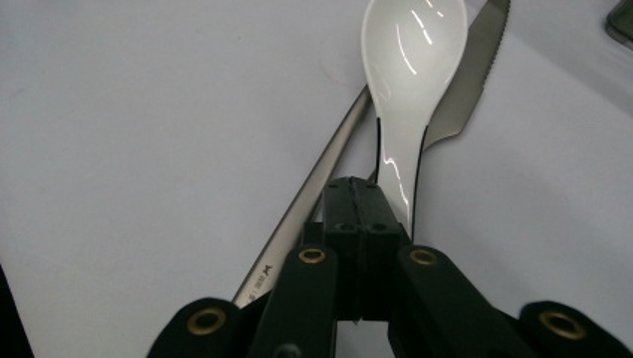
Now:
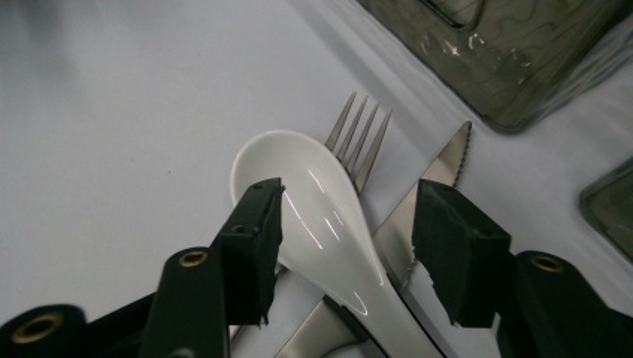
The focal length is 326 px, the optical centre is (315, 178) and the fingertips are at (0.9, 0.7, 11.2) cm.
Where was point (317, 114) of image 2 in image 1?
out of view
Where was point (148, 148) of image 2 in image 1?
[212, 20]
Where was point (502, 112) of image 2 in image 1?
out of view
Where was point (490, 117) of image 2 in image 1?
out of view
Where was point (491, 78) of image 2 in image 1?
out of view
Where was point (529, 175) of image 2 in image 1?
[561, 12]
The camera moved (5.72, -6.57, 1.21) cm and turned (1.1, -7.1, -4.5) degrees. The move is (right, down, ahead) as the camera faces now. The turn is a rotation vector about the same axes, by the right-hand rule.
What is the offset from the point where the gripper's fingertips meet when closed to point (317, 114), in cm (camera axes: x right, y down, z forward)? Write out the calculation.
Match in image 1: out of view, so can't triangulate
Depth by eye ≈ 15.5 cm
Right of the camera = (x - centre x) · depth / focal length = (317 - 315) · 15.5 / 326 = 0.1 cm
Down from the camera = (y - centre y) · depth / focal length = (114 - 178) · 15.5 / 326 = -3.0 cm
Offset = (right, down, depth) - fingertips = (0.1, -3.0, 15.5) - (0.9, 0.7, 11.2) = (-0.8, -3.7, 4.3) cm
Between the fingers? no
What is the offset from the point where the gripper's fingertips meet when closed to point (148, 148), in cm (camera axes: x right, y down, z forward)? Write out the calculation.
Match in image 1: (212, 20)
Lens distortion: small
With the camera's turn undone = (212, 20) rotated by (-1.1, 7.1, 4.5) degrees = (267, 26)
Parallax in y = 26 - 148 = -122 px
Pixels from centre = 26 - 178 = -152 px
Depth = (focal length · move down - pixels from centre · move ahead) / parallax = (326 · (-6.57) - (-152) · 1.21) / (-122) = (-2141.82 - (-183.92)) / (-122) = -1957.9 / (-122) = 16.0 cm
Right of the camera = (x - centre x) · depth / focal length = (148 - 315) · 16.0 / 326 = -8.2 cm
Down from the camera = (y - centre y) · depth / focal length = (148 - 178) · 16.0 / 326 = -1.5 cm
Offset = (right, down, depth) - fingertips = (-8.2, -1.5, 16.0) - (0.9, 0.7, 11.2) = (-9.1, -2.2, 4.8) cm
Between the fingers? no
